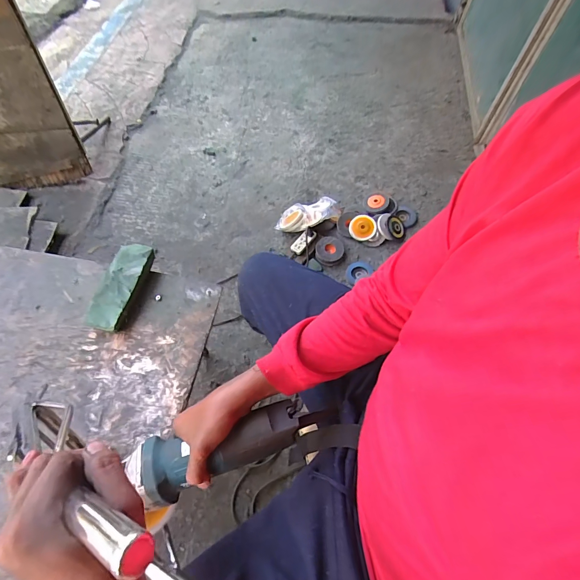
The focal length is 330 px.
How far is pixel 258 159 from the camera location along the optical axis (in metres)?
1.431

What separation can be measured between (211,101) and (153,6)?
3.058 ft

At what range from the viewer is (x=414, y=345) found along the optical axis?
1.053ft

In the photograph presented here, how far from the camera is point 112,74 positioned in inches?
64.38

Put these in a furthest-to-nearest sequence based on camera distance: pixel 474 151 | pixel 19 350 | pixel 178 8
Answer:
1. pixel 178 8
2. pixel 474 151
3. pixel 19 350

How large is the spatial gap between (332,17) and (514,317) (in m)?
2.472

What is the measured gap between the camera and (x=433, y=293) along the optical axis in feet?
1.004

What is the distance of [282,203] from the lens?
1309 millimetres

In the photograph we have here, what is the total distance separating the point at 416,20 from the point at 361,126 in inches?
47.47

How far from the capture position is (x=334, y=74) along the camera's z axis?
1716mm

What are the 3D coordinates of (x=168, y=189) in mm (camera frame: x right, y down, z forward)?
(-485, -398, 1328)

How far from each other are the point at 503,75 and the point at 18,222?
6.176ft

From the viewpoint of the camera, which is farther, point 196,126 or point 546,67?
point 196,126

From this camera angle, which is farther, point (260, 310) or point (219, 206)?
point (219, 206)

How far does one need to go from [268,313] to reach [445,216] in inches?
12.93

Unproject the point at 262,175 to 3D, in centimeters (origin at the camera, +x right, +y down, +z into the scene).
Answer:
(-11.4, -47.6, 138.7)

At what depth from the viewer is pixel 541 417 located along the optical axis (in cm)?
16.7

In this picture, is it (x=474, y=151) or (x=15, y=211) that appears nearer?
(x=15, y=211)

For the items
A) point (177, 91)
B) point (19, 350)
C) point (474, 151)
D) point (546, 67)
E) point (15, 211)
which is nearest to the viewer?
point (19, 350)

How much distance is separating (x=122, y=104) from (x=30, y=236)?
77.6 centimetres

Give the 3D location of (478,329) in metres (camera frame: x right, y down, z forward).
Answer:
(0.132, 0.028, 0.233)

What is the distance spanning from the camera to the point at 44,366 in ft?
1.918

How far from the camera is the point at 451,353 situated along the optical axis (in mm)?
255
